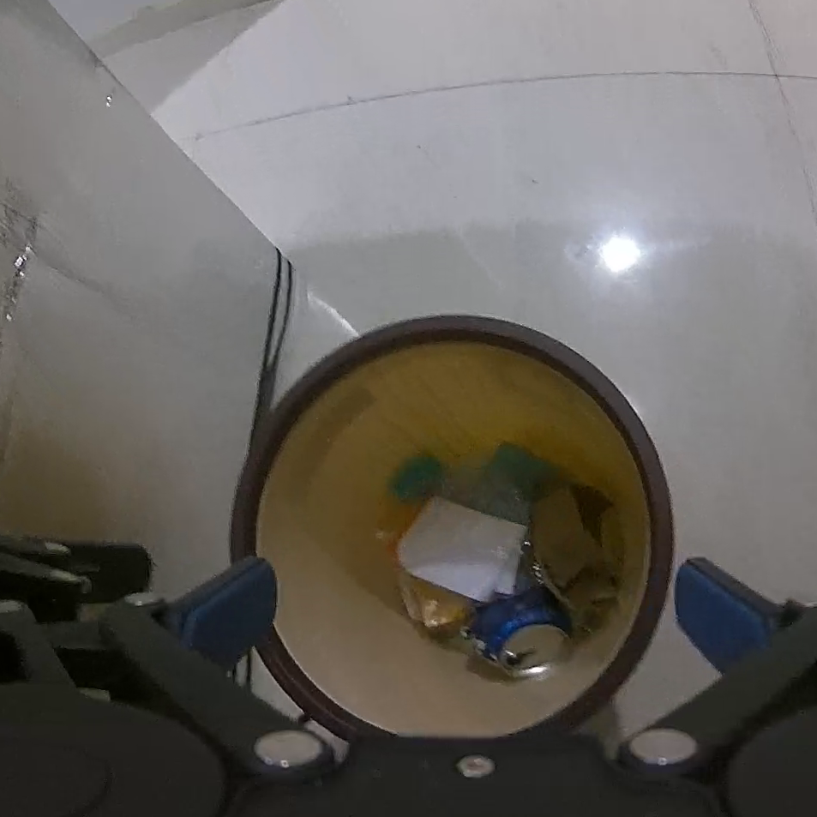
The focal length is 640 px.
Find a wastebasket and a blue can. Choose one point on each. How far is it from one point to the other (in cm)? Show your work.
Wastebasket: at (450, 387), depth ≈ 42.2 cm
Blue can: at (521, 634), depth ≈ 43.8 cm
Difference in the image plane ≈ 18.3 cm
Depth difference = 43.8 − 42.2 = 1.6 cm
Total distance = √(difference in the image plane² + depth difference²) = √(18.3² + 1.6²) = 18.4 cm
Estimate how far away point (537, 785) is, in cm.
5.2
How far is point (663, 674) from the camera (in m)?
0.517
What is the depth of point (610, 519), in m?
0.463
